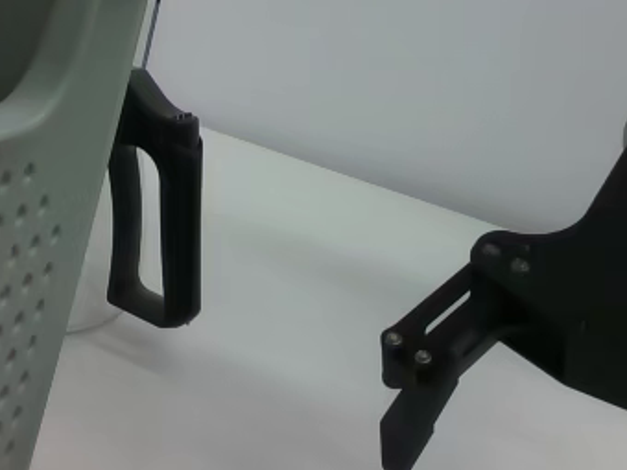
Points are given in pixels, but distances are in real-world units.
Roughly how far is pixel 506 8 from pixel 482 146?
104 millimetres

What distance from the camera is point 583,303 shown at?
33.1 cm

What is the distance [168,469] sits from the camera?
41.9 centimetres

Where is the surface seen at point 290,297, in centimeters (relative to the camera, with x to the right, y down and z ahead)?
(-1.2, 3.3, 60.1)

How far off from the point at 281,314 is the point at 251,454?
14.1 centimetres

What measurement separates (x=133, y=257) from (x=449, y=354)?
193 millimetres

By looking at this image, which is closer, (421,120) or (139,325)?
(139,325)

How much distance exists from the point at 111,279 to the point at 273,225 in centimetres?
22.2

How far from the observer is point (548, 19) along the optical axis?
80.6 centimetres

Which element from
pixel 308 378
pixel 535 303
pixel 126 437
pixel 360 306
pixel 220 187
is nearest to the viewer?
pixel 535 303

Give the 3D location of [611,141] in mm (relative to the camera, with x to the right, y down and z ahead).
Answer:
(215, -68, 815)

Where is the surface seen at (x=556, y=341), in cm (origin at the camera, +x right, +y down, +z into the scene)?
(7.1, 3.1, 33.4)

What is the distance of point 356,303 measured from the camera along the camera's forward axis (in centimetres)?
61.9

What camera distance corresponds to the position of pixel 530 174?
0.835 metres

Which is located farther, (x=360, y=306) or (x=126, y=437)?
(x=360, y=306)

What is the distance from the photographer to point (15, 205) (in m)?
0.252

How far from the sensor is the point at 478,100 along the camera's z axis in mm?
832

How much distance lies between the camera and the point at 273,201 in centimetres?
74.3

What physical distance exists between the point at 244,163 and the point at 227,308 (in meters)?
0.263

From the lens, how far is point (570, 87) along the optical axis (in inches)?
32.03

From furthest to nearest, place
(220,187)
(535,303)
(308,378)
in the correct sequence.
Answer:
(220,187) > (308,378) > (535,303)

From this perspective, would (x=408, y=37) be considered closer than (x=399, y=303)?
No

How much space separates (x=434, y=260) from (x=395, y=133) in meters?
0.166
